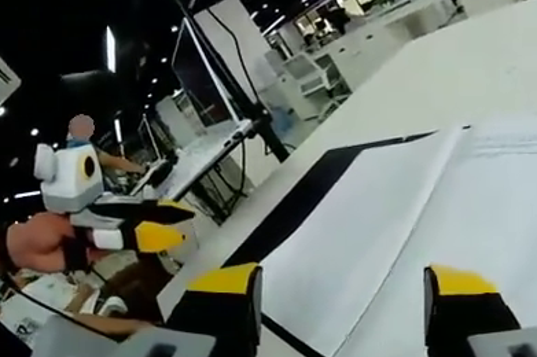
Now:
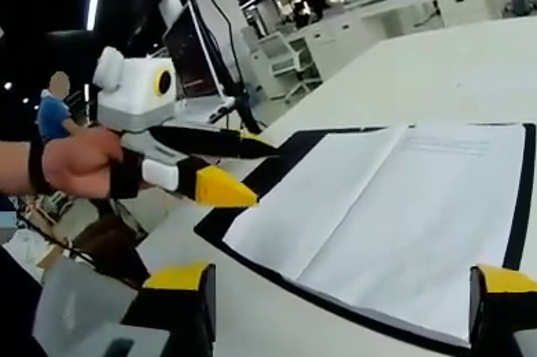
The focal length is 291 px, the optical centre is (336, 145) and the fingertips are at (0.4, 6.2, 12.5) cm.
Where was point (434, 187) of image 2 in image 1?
[516, 200]
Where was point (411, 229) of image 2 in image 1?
[497, 257]
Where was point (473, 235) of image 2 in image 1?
out of view
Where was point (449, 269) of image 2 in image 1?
out of view
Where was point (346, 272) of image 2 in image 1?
[403, 342]
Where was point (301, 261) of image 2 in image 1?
[346, 321]
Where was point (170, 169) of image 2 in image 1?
[115, 233]
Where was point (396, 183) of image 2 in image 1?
[462, 201]
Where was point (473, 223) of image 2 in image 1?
out of view
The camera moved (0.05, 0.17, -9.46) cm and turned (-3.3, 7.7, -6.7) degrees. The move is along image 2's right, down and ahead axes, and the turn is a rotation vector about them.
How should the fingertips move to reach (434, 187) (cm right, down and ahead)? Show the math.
Match in image 1: (516, 200)
Lens distortion: too large to triangulate
Estimated depth ≈ 31.9 cm
Right of the camera ≈ 11.2 cm
Down from the camera ≈ 4.8 cm
From the fingertips = (right, down, depth) - fingertips = (11.2, 4.8, 31.9) - (0.4, 6.2, 12.5) = (10.8, -1.4, 19.4) cm
Between the fingers? no
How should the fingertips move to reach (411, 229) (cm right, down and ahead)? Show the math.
Match in image 1: (497, 257)
Lens distortion: too large to triangulate
Estimated depth ≈ 27.8 cm
Right of the camera ≈ 7.5 cm
Down from the camera ≈ 8.5 cm
From the fingertips = (right, down, depth) - fingertips = (7.5, 8.5, 27.8) - (0.4, 6.2, 12.5) = (7.1, 2.3, 15.3) cm
Between the fingers? no
